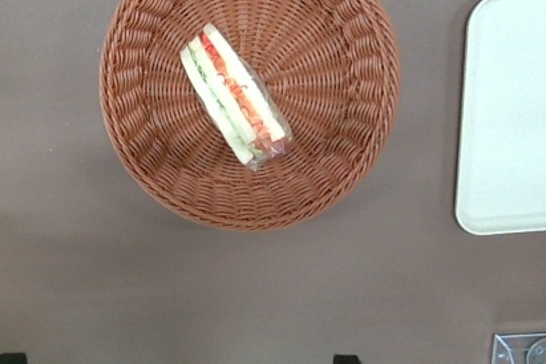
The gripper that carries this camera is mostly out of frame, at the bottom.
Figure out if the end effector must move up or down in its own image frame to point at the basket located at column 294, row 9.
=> Up
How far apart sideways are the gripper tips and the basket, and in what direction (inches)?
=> 3.4 inches to the right
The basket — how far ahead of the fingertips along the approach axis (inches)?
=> 15.1 inches
